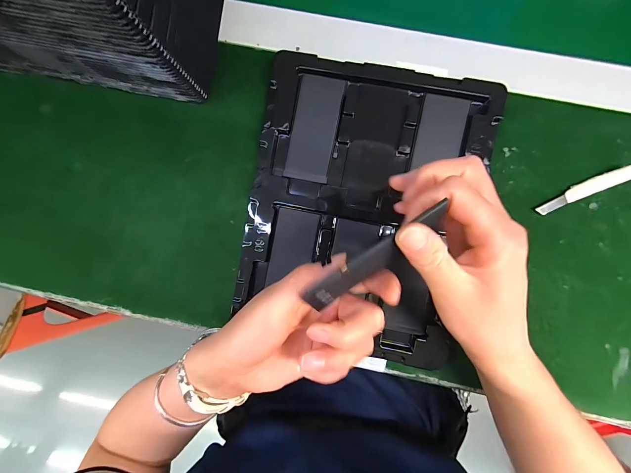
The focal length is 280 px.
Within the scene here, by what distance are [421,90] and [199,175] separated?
0.237 metres

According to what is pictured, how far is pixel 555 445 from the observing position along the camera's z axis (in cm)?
20.9

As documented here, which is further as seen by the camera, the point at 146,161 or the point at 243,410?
the point at 243,410

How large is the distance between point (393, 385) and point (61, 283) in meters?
0.397

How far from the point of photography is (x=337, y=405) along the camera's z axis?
0.313 m

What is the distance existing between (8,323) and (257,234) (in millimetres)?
729

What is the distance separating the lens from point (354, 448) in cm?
25.7

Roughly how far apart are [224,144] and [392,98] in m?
0.175

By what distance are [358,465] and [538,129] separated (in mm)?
346

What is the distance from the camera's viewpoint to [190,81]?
10.06 inches

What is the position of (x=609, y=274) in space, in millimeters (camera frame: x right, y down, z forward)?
(287, 37, 273)

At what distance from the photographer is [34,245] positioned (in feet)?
1.005

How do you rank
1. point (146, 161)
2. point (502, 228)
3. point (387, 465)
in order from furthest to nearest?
point (146, 161)
point (387, 465)
point (502, 228)

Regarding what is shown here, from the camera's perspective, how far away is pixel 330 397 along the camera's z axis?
0.315 m

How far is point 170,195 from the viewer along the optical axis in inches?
11.89

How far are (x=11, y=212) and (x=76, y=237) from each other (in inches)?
3.15

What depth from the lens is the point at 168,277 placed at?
0.984ft

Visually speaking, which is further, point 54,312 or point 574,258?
point 54,312

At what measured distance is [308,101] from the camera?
272 millimetres

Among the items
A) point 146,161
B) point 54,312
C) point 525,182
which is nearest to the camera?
point 525,182

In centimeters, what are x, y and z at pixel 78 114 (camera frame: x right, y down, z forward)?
(-25.0, -12.9, 29.5)

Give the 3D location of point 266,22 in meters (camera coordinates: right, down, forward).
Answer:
(-0.047, -0.206, 0.268)

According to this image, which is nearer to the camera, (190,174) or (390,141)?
(390,141)
